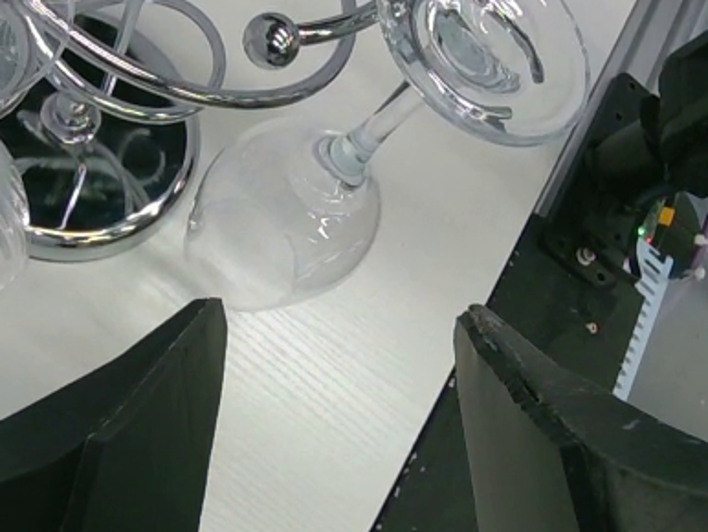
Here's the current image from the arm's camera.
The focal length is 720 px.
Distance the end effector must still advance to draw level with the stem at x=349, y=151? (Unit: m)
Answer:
0.106 m
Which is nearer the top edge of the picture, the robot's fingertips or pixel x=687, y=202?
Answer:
pixel x=687, y=202
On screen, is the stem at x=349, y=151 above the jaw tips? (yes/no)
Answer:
yes
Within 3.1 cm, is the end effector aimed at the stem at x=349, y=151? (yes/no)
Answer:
no
